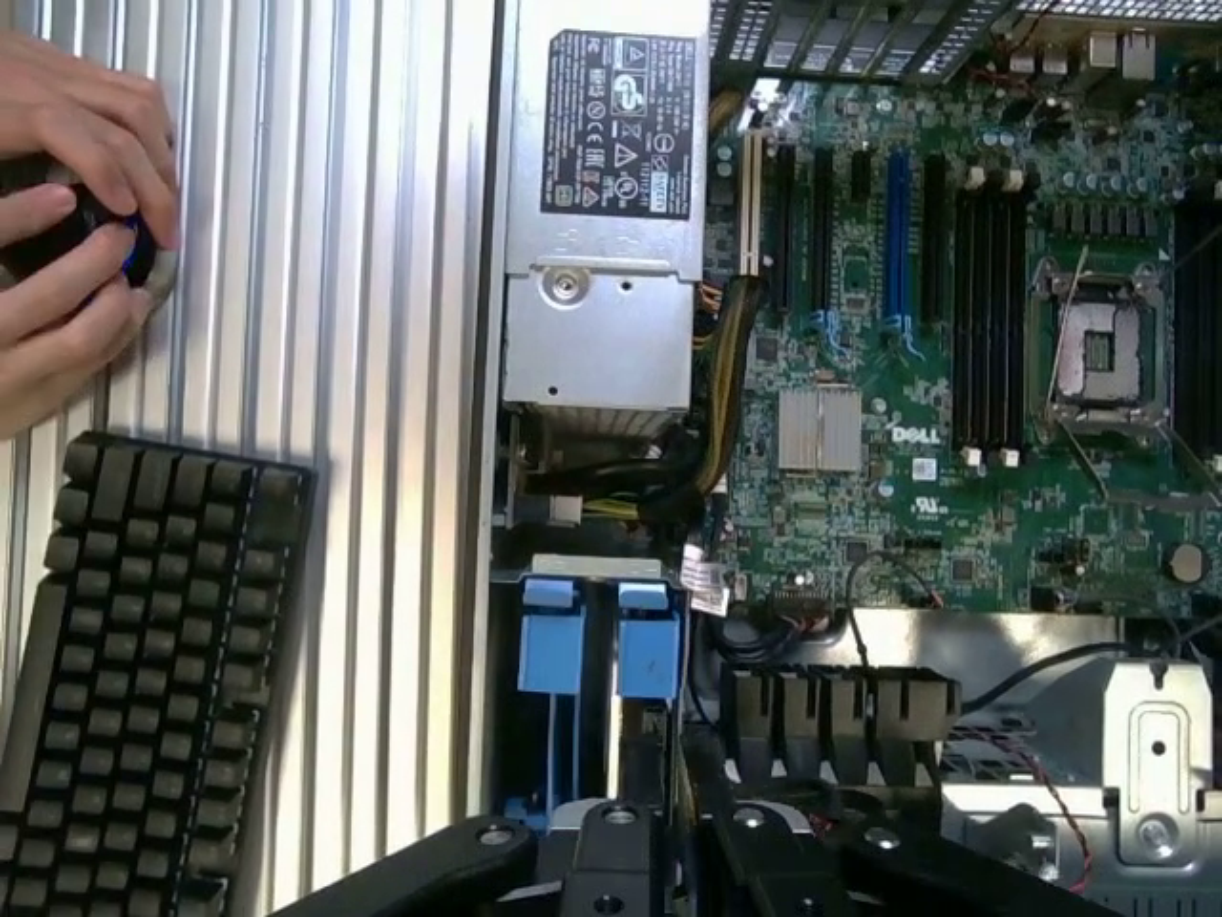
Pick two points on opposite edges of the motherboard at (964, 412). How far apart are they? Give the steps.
Actual span ≈ 28.0 cm
Endpoints: (964, 86), (964, 608)
Span in the image = 608 − 86 = 522 px
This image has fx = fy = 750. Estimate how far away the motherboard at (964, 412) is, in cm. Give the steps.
Depth = focal length × actual span ÷ span in the image = 750 × 28.0 ÷ 522 = 40.2 cm
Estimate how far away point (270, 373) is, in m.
0.409
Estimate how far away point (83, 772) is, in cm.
36.3
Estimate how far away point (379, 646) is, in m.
0.408
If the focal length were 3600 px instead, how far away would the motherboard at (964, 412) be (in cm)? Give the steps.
Depth = focal length × actual span ÷ span in the image = 3600 × 28.0 ÷ 522 = 193.1 cm
